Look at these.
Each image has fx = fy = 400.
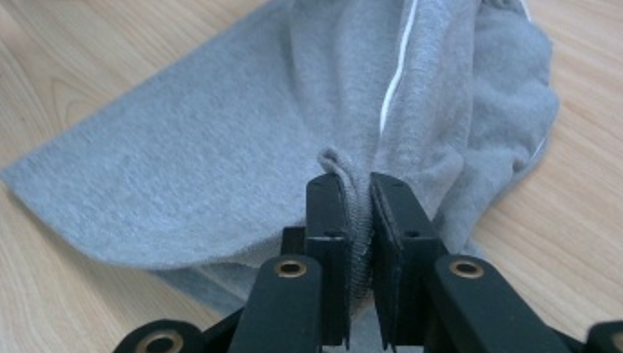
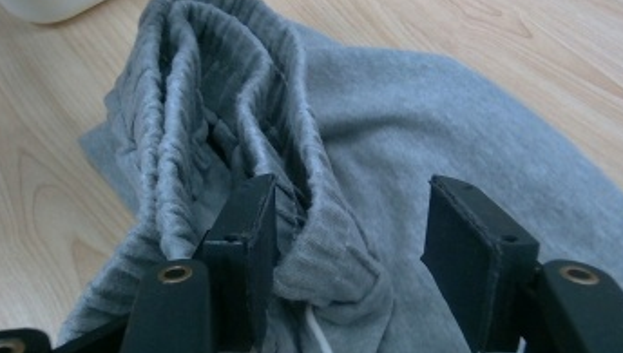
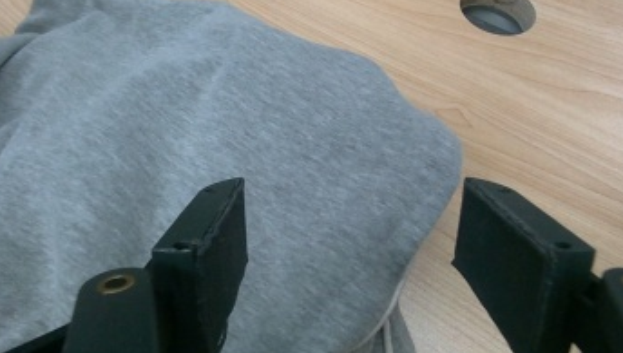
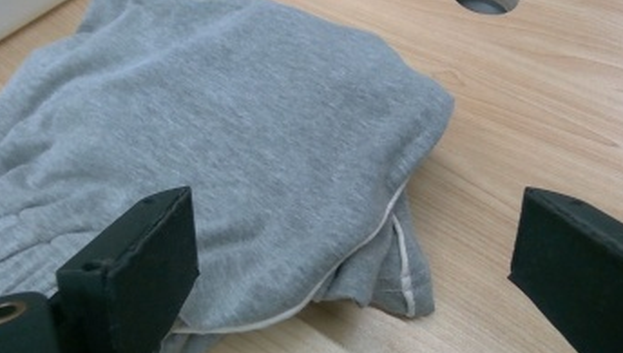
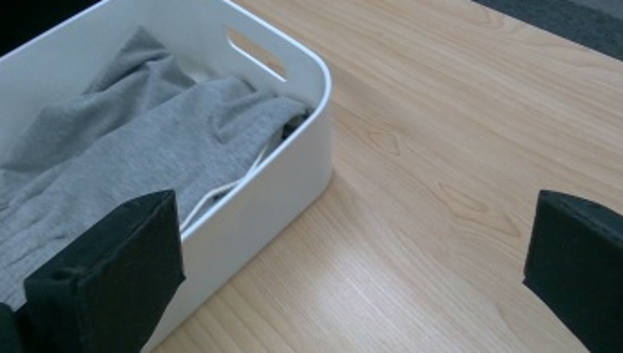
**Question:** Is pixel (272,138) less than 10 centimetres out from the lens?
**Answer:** no

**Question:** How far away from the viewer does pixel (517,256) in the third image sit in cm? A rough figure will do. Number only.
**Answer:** 8

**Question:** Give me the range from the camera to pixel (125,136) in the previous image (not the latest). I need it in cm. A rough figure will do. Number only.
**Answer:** 17

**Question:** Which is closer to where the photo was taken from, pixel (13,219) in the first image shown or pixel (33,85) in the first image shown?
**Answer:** pixel (13,219) in the first image shown

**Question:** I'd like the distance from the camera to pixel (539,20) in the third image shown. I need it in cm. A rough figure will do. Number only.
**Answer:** 25

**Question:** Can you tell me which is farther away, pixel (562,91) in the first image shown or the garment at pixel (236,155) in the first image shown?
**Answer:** pixel (562,91) in the first image shown

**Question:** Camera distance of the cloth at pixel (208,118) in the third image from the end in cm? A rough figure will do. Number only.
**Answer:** 16

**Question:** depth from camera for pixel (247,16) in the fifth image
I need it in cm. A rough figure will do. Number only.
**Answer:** 26

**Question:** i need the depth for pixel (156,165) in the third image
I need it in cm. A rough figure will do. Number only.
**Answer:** 15

